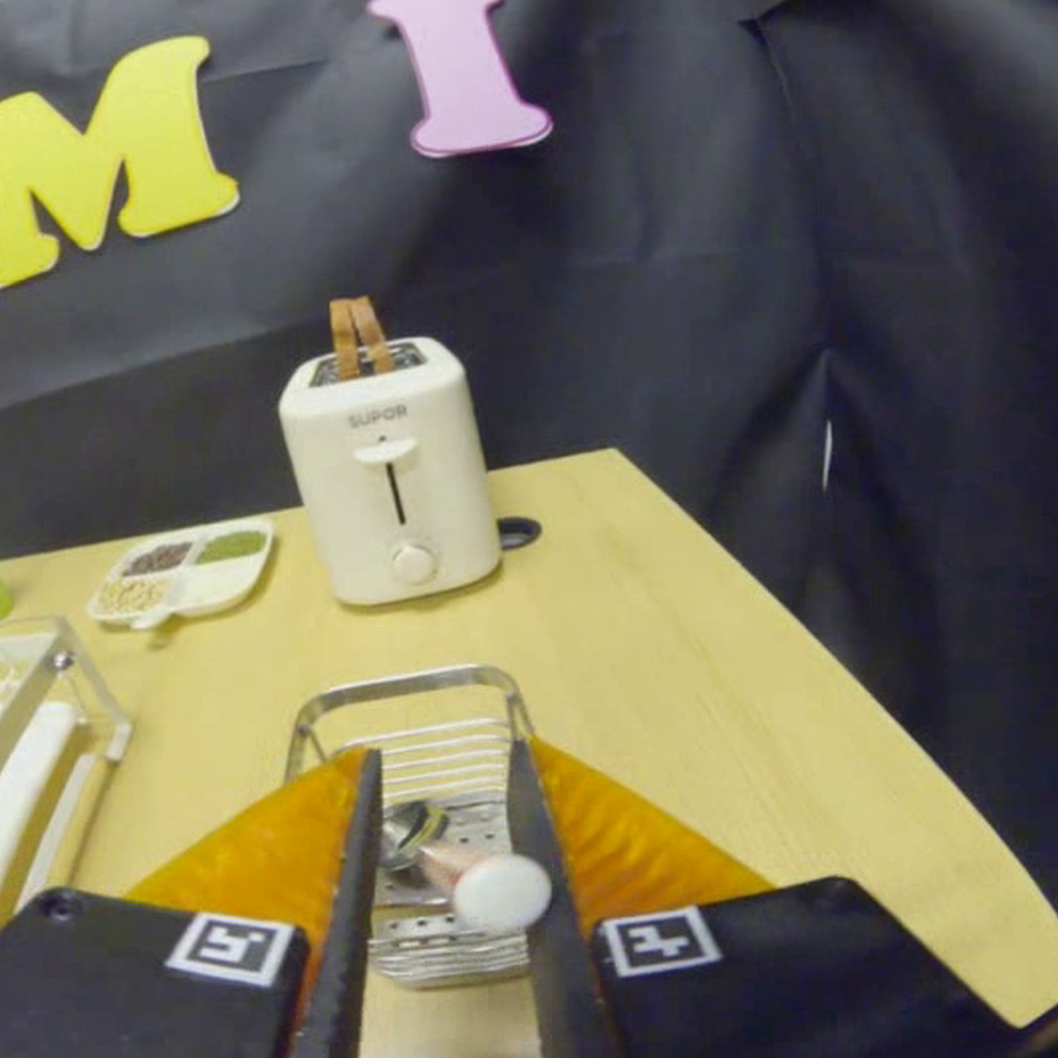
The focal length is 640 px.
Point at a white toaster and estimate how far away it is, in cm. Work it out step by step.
Pixel: (386, 423)
Opposite edges: (301, 492), (481, 451)
Apparent size = √((481 - 301)² + (492 - 451)²) = 185 px
Actual size ≈ 11.2 cm
Depth = focal length · actual size / apparent size = 640 · 11.2 / 185 = 38.7 cm
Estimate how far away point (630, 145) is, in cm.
61.5
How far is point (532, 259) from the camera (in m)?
0.66
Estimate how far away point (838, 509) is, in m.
0.73
